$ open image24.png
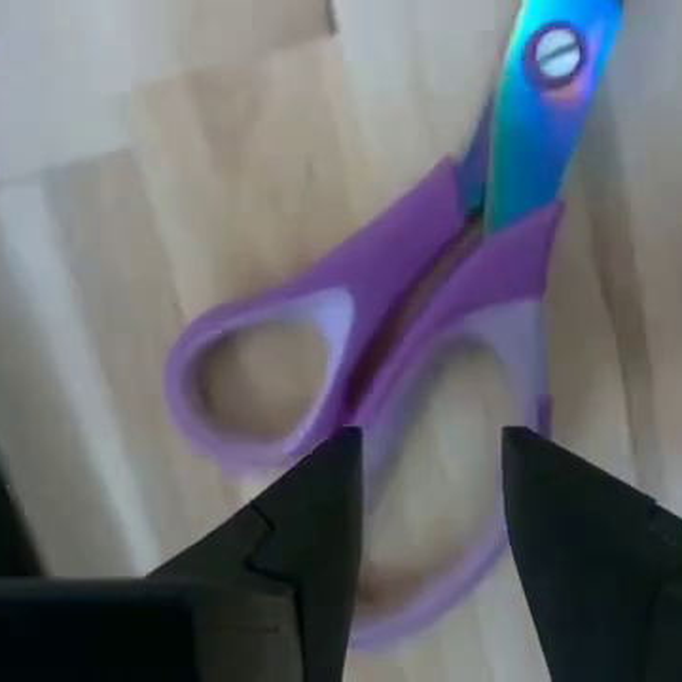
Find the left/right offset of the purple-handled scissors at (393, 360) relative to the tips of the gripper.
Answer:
7 millimeters left
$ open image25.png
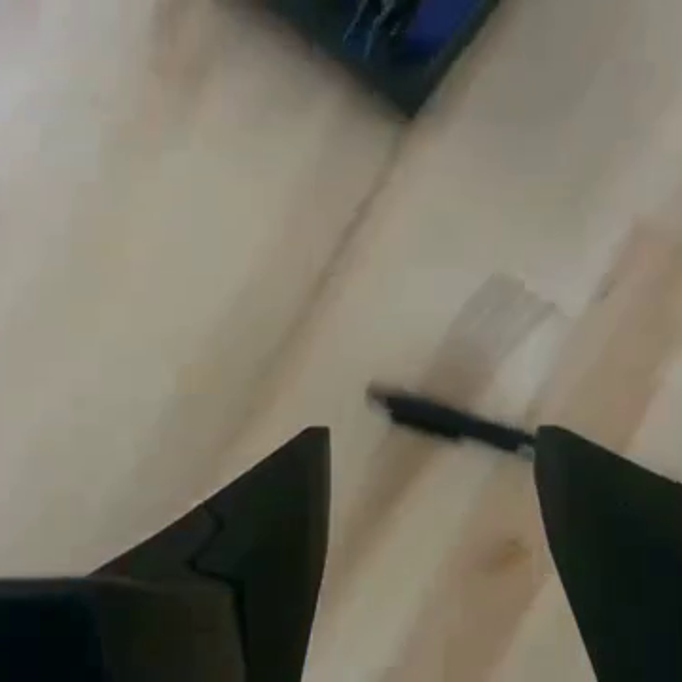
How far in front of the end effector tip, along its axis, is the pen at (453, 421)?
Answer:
~142 millimeters
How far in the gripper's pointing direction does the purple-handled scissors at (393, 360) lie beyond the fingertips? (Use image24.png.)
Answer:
~25 millimeters
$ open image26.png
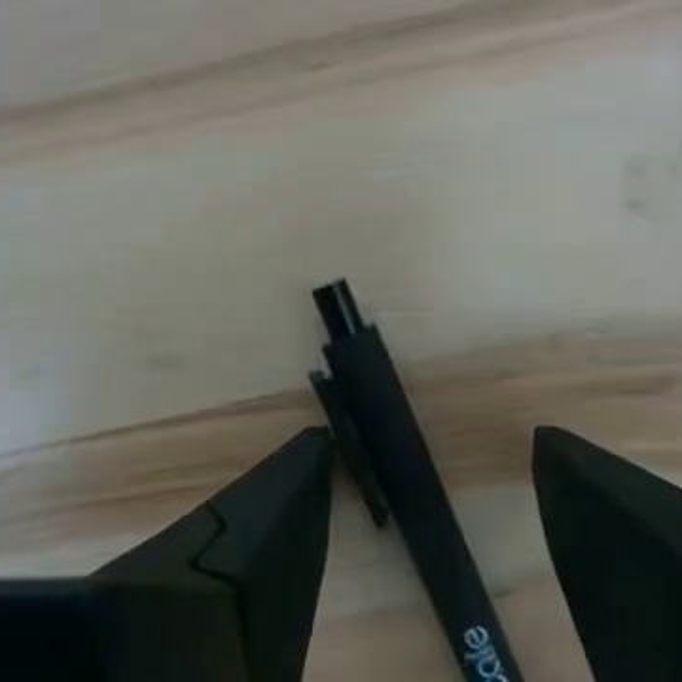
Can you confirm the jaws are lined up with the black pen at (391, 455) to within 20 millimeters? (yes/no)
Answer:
Yes
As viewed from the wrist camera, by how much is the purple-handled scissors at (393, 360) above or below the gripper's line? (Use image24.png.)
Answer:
8 millimeters up
